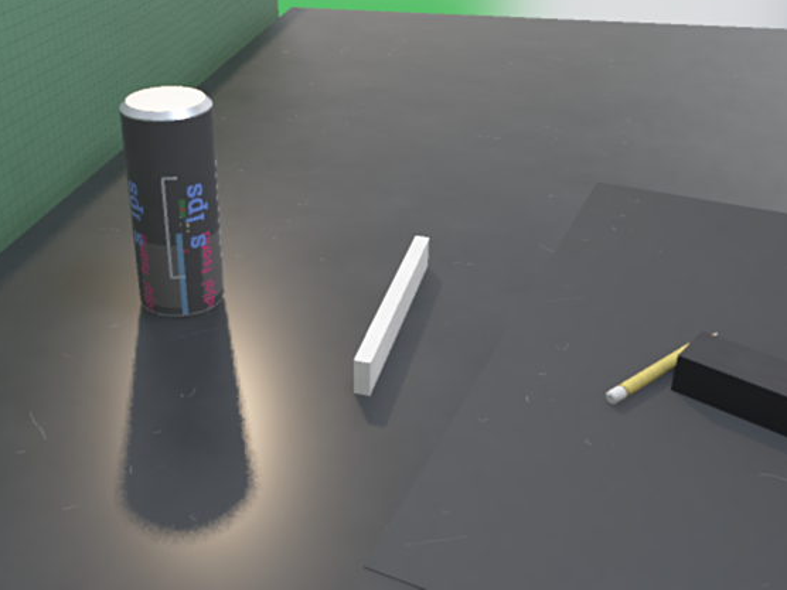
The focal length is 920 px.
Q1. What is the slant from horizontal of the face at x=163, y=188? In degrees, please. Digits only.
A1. 90

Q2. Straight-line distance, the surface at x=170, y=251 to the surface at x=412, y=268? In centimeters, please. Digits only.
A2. 15.2

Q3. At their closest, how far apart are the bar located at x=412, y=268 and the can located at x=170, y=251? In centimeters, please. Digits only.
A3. 10.5

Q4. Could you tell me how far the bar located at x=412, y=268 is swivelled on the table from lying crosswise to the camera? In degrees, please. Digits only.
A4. 77

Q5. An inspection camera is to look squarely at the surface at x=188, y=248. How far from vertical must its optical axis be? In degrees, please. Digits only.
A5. 90

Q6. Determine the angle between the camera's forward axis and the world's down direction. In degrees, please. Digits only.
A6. 60

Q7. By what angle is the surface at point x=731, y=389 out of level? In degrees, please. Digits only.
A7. 90

